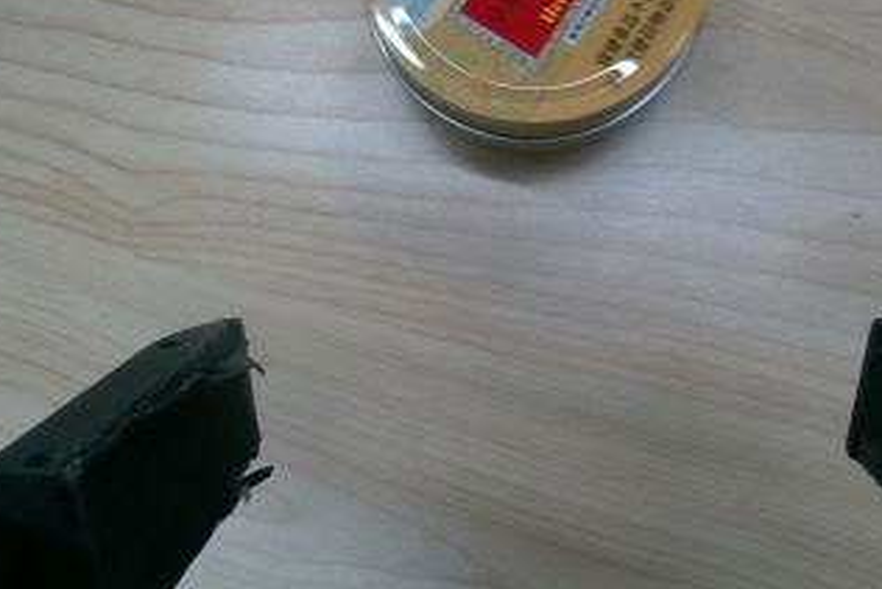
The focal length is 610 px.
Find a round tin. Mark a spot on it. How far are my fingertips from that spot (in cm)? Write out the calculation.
Where the fingertips would meet: pixel (549, 339), depth: about 11.2 cm
Round tin: pixel (534, 51), depth: about 11.5 cm
Ahead = object depth - fingertip depth = 11.5 - 11.2 = 0.3 cm
Right of the fingertips: about -0.3 cm
Down from the fingertips: about -5.5 cm
Total distance = sqrt(ahead^2 + right^2 + down^2) = sqrt(0.3^2 + (-0.3)^2 + (-5.5)^2) = 5.5 cm
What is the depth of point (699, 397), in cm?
13.4
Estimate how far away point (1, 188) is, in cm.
14.3
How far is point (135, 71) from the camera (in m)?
0.143
